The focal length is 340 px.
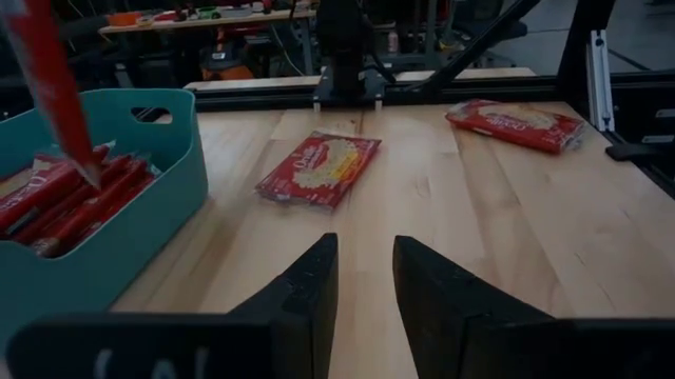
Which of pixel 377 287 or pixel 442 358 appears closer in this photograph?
pixel 442 358

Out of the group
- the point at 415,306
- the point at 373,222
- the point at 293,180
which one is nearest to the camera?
the point at 415,306

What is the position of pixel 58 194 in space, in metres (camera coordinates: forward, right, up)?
(0.294, -0.245, -0.001)

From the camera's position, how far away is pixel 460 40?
9.789 feet

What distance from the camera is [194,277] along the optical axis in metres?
0.309

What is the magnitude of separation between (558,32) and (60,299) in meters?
4.225

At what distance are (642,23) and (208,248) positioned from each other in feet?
16.712

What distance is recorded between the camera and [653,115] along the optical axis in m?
0.529

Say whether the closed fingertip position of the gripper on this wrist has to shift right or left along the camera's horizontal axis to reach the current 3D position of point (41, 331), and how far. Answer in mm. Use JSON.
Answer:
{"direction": "left", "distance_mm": 40}

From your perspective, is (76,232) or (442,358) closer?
(442,358)

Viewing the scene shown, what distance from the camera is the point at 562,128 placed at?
446mm

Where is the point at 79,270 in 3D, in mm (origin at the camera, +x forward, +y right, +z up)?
(247, -191, -57)

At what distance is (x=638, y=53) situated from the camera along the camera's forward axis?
9.903 ft

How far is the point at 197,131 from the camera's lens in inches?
14.66

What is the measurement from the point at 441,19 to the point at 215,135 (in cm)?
292.6

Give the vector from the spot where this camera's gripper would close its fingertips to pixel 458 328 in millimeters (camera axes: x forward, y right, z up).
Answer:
(-47, 12, -6)

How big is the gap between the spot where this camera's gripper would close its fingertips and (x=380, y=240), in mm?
223

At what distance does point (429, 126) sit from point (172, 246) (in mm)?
379

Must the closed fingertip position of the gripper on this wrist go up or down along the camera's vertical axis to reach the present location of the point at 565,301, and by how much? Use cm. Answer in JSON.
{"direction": "down", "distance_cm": 6.5}

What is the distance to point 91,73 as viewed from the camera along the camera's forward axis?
3083mm

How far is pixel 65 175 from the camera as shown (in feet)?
0.991

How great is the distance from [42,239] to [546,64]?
10.686ft

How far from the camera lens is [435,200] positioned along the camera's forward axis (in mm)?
371

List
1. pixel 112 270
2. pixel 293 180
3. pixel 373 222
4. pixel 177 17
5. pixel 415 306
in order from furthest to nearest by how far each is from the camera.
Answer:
1. pixel 177 17
2. pixel 293 180
3. pixel 373 222
4. pixel 112 270
5. pixel 415 306

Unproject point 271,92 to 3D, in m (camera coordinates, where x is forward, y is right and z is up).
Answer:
(0.648, -0.130, 0.192)

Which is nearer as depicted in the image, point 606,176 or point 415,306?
point 415,306

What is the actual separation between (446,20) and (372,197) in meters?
2.995
